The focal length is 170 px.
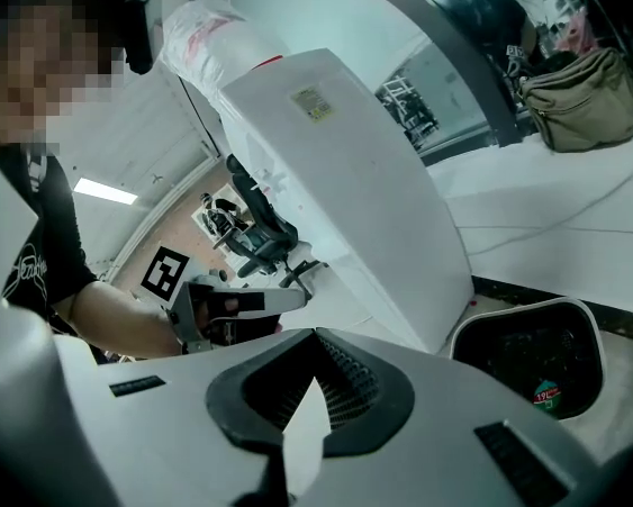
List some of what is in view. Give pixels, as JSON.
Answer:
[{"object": "wrapped bottle", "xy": [210, 28]}]

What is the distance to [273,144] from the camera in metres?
0.234

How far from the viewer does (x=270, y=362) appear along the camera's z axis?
0.224 ft

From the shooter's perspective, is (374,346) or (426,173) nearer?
(374,346)

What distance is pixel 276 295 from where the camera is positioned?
17.6cm

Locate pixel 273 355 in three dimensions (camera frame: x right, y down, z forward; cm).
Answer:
(-2.0, 4.8, 7.3)

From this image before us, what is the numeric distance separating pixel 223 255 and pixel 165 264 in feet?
11.849

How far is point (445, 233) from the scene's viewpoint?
369mm

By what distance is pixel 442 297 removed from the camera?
39.2 centimetres

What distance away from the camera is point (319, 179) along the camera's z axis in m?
0.262

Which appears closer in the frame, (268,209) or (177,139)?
(268,209)

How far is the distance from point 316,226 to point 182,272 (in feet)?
1.223

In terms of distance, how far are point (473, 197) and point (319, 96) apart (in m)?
0.396

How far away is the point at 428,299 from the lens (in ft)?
1.222

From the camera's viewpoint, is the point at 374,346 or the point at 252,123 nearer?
the point at 374,346

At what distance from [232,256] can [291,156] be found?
10.603 feet

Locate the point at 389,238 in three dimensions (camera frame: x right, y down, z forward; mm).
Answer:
(142, -28, 314)

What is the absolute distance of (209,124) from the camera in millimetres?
2072
